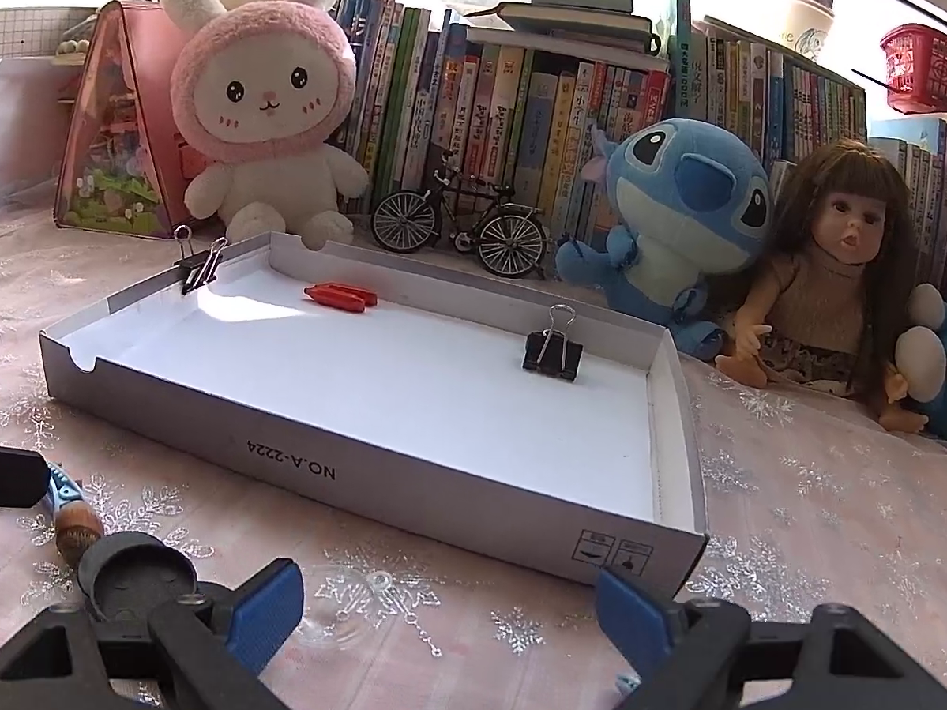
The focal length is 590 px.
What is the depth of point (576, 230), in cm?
57.6
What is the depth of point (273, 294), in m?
0.388
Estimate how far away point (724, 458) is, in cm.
30.5
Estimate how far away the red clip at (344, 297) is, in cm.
40.1
